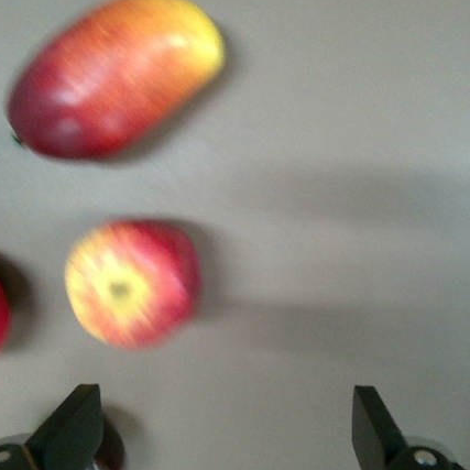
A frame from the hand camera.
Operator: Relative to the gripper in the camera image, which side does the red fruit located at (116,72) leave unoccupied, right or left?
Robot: Right.
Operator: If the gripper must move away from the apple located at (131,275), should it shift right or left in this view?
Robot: Right.
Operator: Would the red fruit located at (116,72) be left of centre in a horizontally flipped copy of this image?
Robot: No.
